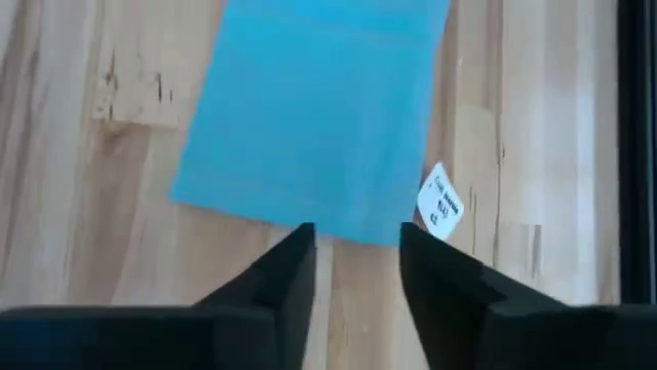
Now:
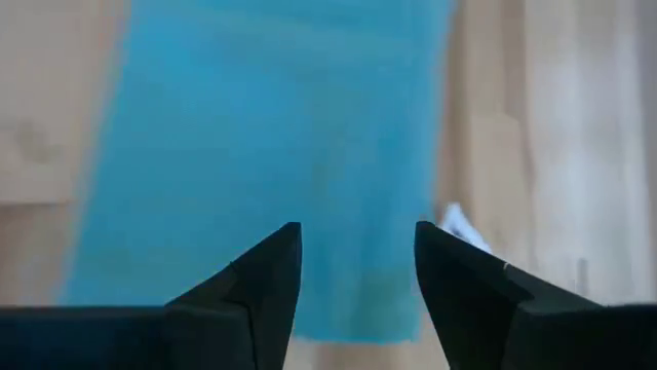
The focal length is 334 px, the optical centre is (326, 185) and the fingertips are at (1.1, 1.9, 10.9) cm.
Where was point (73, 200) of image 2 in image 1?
[181, 128]
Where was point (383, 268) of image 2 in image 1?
[388, 196]
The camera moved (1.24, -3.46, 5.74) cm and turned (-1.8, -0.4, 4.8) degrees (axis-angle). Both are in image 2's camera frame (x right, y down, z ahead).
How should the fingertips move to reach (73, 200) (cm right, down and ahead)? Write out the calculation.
Match in image 1: (181, 128)
Lens distortion: small
Without the rotation = (181, 128) rotated by (1.8, 0.4, -4.8) degrees = (178, 130)
Disparity in x = 178 - 73 = 105 px
Pixels from centre = 178 - 326 = -148 px
Depth = (focal length · move right - pixels from centre · move ahead) / disparity = (334 · 1.24 - (-148) · 5.74) / 105 = (414.16 - (-849.52)) / 105 = 1263.68 / 105 = 12.0 cm
Right of the camera = (x - centre x) · depth / focal length = (73 - 326) · 12.0 / 334 = -9.1 cm
Down from the camera = (y - centre y) · depth / focal length = (200 - 185) · 12.0 / 334 = 0.5 cm
Offset = (right, down, depth) - fingertips = (-9.1, 0.5, 12.0) - (1.1, 1.9, 10.9) = (-10.2, -1.4, 1.1) cm
Between the fingers? no
